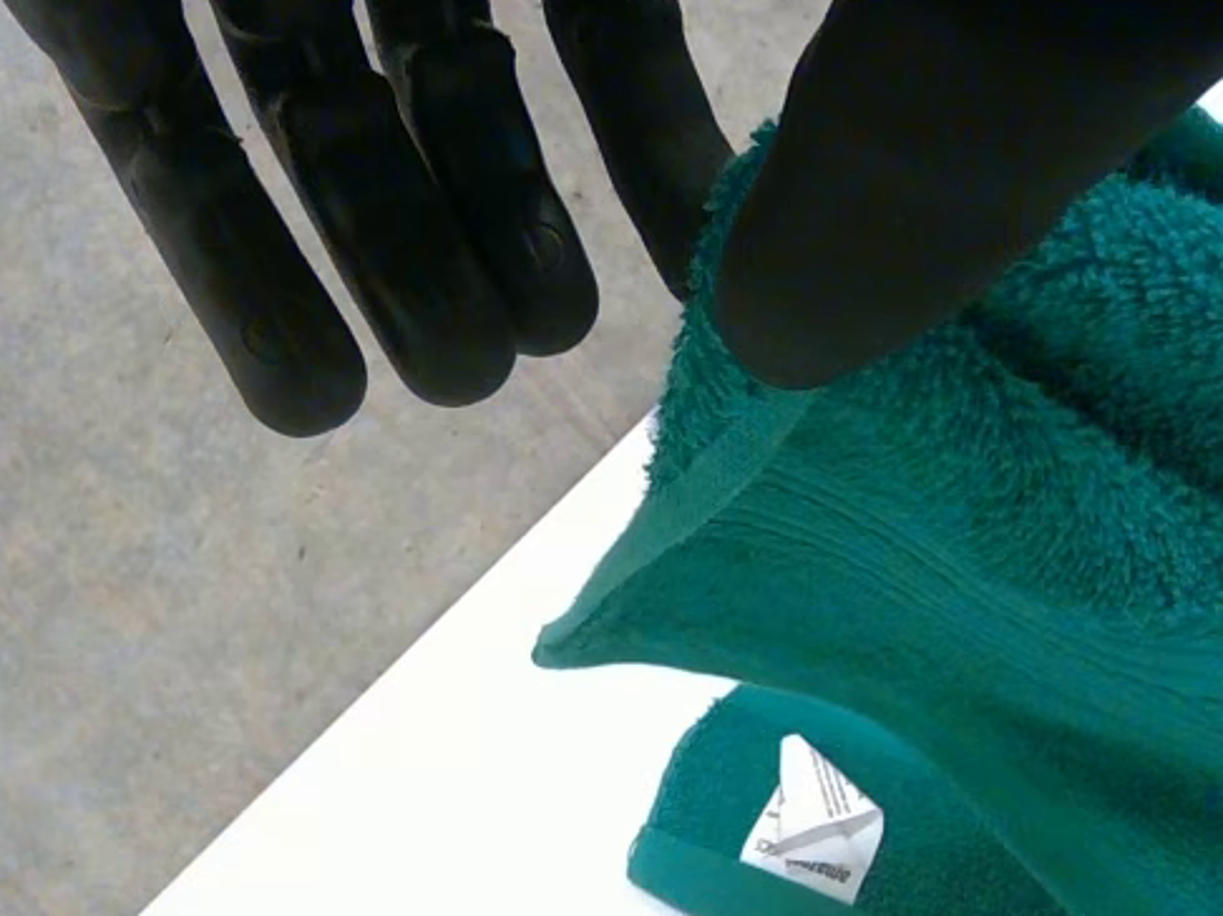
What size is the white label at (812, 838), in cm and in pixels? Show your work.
Real span: about 3.5 cm
Opposite edges: (796, 879), (839, 771)
Apparent span = sqrt((839 - 796)^2 + (879 - 771)^2) = 116 px
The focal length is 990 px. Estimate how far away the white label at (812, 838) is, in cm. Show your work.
Distance = focal length * real span / apparent span = 990 * 3.5 / 116 = 29.9 cm
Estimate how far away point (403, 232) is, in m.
0.126
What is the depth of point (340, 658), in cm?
67.0
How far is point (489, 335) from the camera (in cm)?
13.1
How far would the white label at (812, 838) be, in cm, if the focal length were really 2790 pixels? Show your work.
Distance = focal length * real span / apparent span = 2790 * 3.5 / 116 = 84.2 cm
